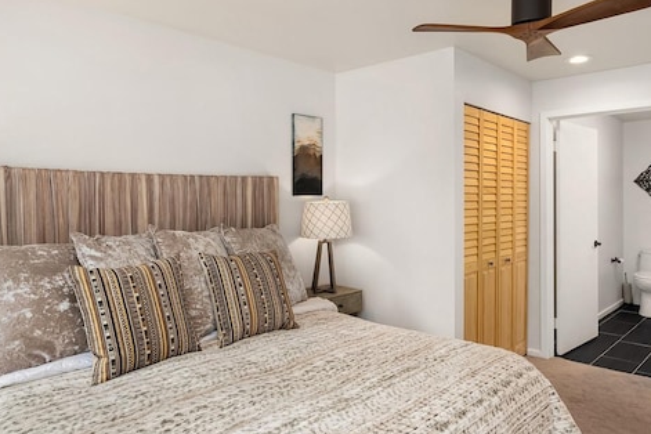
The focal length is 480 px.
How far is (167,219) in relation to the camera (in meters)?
2.94

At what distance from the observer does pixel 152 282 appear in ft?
7.11

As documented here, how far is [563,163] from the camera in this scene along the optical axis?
425 cm

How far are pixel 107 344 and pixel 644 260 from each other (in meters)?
5.94

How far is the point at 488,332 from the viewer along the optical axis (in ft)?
12.1

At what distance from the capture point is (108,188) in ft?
8.86

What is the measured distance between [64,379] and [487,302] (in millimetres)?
2866

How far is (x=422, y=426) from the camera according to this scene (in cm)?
150

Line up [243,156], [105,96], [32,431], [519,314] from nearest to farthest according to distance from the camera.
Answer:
[32,431]
[105,96]
[243,156]
[519,314]

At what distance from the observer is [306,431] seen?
144 centimetres

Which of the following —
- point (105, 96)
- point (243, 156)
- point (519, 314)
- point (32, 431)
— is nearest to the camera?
point (32, 431)

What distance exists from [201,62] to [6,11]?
106cm

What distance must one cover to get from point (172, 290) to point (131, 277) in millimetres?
190

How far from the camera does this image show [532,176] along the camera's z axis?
4.20 m

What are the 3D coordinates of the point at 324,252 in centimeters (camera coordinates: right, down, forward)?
(-1, 29, 401)

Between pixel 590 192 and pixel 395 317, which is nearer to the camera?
pixel 395 317

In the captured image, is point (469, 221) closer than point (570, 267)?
Yes

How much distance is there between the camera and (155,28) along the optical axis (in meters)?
2.92

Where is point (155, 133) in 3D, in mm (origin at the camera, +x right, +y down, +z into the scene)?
(-1024, -504, 2948)

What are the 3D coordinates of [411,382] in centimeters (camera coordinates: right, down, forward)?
(33, 63, 183)

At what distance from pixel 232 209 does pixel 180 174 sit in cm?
44

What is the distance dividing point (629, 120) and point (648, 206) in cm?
106
